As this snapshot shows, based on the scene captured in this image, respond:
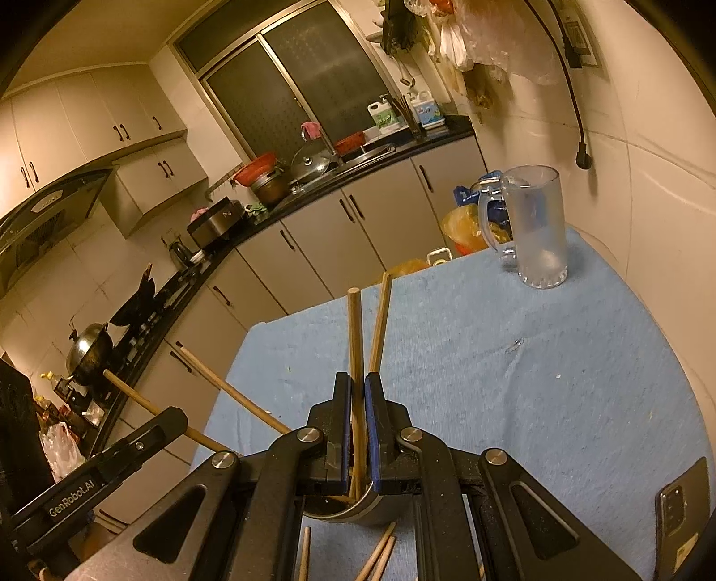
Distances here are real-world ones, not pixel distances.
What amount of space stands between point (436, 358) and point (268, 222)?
50.74 inches

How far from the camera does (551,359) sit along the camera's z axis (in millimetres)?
235

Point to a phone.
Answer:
[683, 510]

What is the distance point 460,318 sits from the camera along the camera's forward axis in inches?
13.58

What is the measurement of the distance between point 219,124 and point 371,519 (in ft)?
7.04

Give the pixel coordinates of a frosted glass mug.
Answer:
(535, 228)

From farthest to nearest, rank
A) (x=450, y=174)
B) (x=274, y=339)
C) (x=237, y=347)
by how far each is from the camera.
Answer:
(x=237, y=347) > (x=450, y=174) > (x=274, y=339)

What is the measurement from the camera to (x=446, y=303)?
379mm

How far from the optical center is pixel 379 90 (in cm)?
134.0

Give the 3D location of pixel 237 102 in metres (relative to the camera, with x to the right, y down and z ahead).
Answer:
(-0.809, -1.454, 1.398)

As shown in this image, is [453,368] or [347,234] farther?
[347,234]

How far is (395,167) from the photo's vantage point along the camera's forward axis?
1.13m

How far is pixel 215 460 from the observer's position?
0.208ft

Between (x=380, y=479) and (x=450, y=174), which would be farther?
(x=450, y=174)

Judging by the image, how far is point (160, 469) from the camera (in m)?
0.69

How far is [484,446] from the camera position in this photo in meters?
0.21

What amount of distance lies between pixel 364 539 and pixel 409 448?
0.21 m

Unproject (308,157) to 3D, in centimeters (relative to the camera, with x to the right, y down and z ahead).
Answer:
(-29.9, -101.9, 163.1)

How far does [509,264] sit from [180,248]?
1832 millimetres
